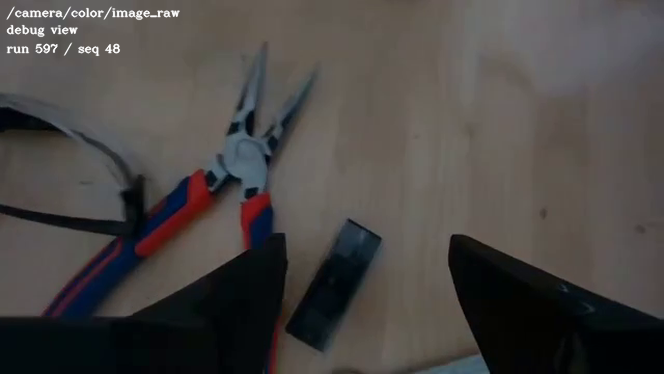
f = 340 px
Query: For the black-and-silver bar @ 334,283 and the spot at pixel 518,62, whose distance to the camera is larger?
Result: The spot at pixel 518,62
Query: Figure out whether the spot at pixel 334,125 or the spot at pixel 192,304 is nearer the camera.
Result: The spot at pixel 192,304
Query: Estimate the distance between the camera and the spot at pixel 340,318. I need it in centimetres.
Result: 16.9 centimeters
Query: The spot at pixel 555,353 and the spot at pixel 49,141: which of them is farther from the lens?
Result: The spot at pixel 49,141
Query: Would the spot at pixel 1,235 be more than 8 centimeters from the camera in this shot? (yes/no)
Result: Yes
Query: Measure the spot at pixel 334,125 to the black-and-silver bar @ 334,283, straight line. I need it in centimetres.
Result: 9.2 centimeters
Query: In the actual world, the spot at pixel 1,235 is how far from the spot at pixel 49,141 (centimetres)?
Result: 5.1 centimeters
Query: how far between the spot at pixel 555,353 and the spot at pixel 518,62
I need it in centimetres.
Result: 22.8 centimeters
